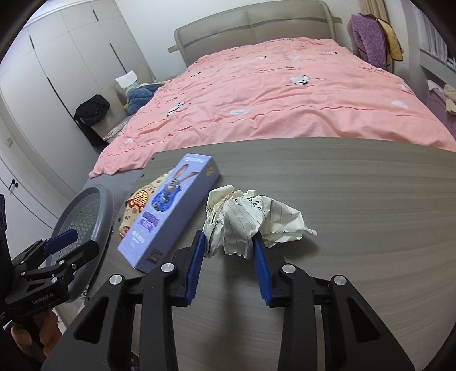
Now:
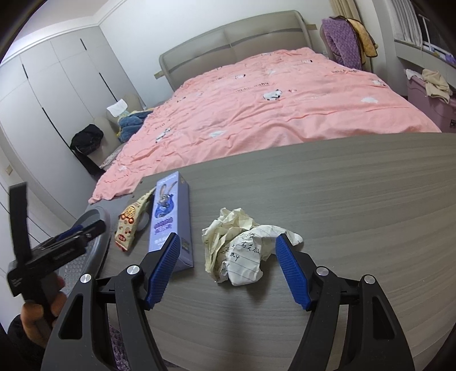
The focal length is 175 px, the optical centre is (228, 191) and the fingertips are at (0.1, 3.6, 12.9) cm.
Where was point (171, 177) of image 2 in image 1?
[198, 160]
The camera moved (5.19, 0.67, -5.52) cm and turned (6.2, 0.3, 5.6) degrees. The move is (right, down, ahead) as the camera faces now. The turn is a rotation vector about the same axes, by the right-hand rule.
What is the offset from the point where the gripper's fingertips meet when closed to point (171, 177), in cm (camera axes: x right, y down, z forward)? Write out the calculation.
Match in image 1: (198, 160)
Lens distortion: too large to triangulate
Estimated depth ≈ 26.6 cm
Right of the camera ≈ -9.0 cm
Down from the camera ≈ -2.1 cm
From the fingertips = (right, down, depth) - fingertips = (-9.0, -2.1, 26.6) - (0.1, 3.6, 12.9) = (-9.1, -5.7, 13.7) cm
Would the fingertips close on that exact spot? no
